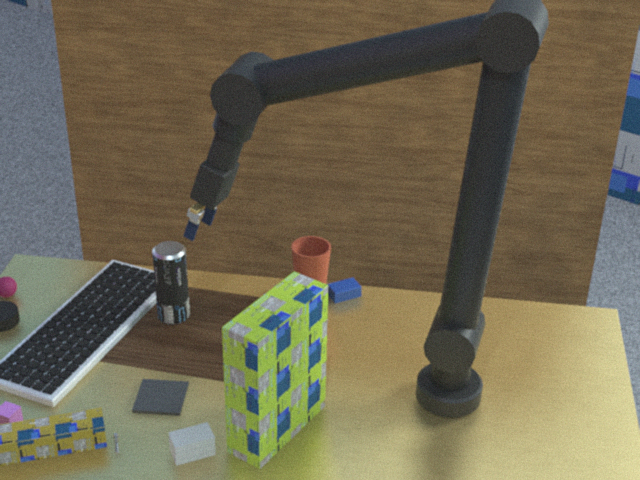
the cube at 10,413 camera depth:
1.46 metres.
camera-to-box at 275,368 distance:
1.36 metres.
depth to the can at 171,282:
1.64 metres.
line length the keyboard at 78,334 to the box at 275,368:
0.43 metres.
camera-to-keyboard at 78,334 distance:
1.64 metres.
which nearer the spot at pixel 257,384 vs the spot at pixel 299,138:
The spot at pixel 257,384.
camera-to-spot at pixel 110,254 distance:
2.25 metres.
